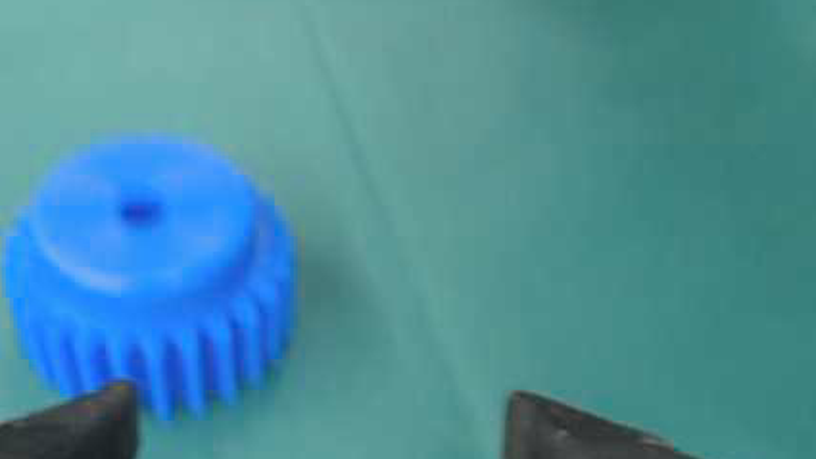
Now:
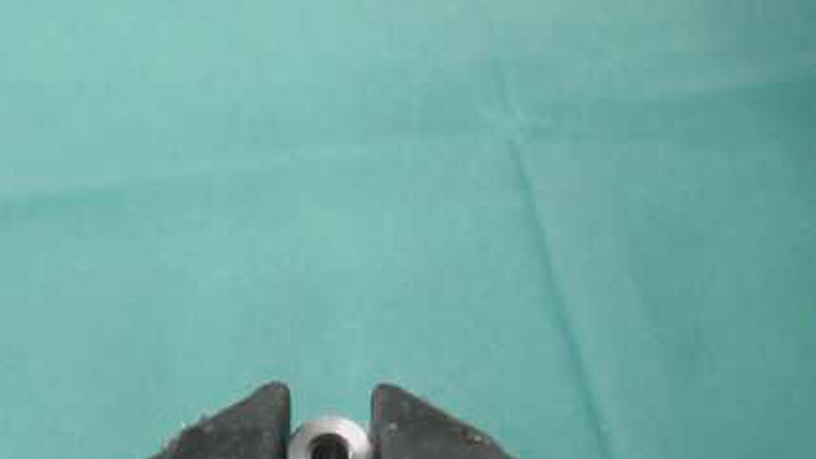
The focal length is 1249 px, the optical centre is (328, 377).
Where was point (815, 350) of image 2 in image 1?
[517, 101]
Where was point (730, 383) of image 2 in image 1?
[455, 122]
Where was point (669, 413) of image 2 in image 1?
[410, 141]
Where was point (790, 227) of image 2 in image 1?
[502, 33]
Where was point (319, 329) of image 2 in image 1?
[153, 103]
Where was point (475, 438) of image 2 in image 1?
on the gripper
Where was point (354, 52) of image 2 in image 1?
out of view
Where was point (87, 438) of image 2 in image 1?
out of view
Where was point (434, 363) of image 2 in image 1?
[239, 120]
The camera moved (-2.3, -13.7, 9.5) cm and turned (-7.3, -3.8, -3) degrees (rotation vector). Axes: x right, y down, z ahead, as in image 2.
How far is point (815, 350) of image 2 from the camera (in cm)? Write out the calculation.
Same point in image 1: (517, 101)
Lens distortion: small
Without the rotation = (517, 101) rotated by (7.3, 3.8, 3) degrees = (631, -63)
Parallax in y = -63 − 350 = -413 px
Pixels from centre = -63 − 377 = -440 px
Depth = (focal length × move down − pixels from centre × move ahead) / parallax = (1249 × (-13.7) − (-440) × 9.5) / (-413) = (-17111.3 − (-4180)) / (-413) = -12931.3 / (-413) = 31.3 cm
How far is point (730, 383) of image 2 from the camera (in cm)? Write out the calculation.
Same point in image 1: (455, 122)
Lens distortion: small
Without the rotation = (455, 122) rotated by (7.3, 3.8, 3) degrees = (564, -43)
Parallax in y = -43 − 383 = -426 px
Pixels from centre = -43 − 377 = -420 px
Depth = (focal length × move down − pixels from centre × move ahead) / parallax = (1249 × (-13.7) − (-420) × 9.5) / (-426) = (-17111.3 − (-3990)) / (-426) = -13121.3 / (-426) = 30.8 cm
